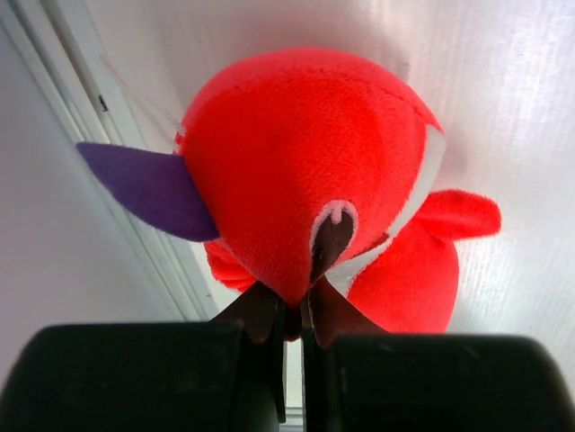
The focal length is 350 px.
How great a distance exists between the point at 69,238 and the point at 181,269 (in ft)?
0.260

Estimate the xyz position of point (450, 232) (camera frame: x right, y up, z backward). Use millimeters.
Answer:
(74, -8, -164)

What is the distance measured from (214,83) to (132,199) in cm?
4.4

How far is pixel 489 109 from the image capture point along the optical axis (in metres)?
0.162

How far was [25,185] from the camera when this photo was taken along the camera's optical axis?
0.626ft

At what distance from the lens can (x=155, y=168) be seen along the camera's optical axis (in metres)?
0.097

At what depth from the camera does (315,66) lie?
10.2cm

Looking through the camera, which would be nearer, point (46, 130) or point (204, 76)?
point (204, 76)

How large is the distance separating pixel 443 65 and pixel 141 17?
131 millimetres

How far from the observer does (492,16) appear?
0.454 feet

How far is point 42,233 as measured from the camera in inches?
8.05

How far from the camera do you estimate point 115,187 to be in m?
0.087

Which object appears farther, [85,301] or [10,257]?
[85,301]

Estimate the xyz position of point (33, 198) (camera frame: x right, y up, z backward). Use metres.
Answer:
(-0.146, 0.010, -0.196)

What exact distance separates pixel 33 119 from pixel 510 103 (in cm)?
24.7

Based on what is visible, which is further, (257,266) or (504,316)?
(504,316)

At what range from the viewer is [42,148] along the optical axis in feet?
0.655
